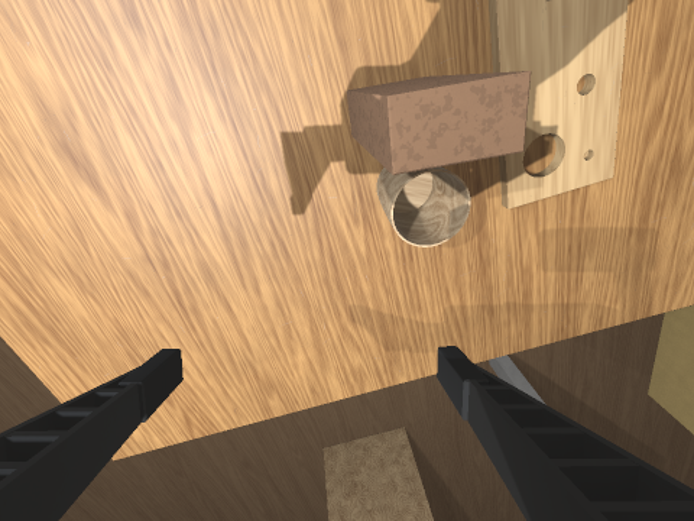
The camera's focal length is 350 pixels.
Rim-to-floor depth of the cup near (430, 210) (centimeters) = 6
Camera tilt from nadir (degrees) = 28
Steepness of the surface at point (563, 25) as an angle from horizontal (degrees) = 0
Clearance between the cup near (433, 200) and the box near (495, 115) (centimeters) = 2
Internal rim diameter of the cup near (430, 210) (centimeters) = 5
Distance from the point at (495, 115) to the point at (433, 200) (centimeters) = 13
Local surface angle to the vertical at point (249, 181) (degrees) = 90
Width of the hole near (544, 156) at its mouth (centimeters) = 3
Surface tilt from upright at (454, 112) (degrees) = 90
